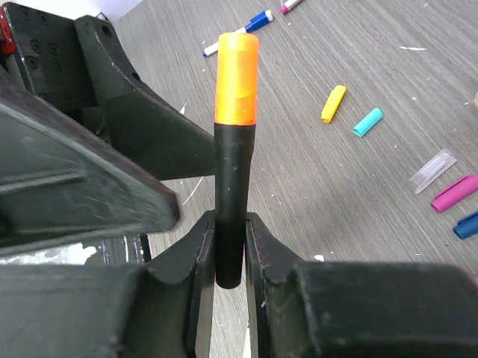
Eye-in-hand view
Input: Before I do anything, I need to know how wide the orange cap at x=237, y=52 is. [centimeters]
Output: 1.5
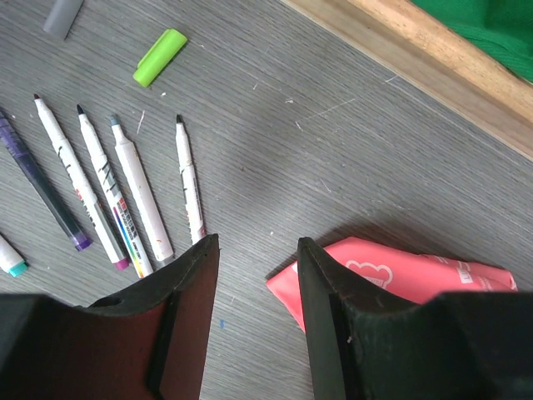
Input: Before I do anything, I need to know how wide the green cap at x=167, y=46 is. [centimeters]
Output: 1.4
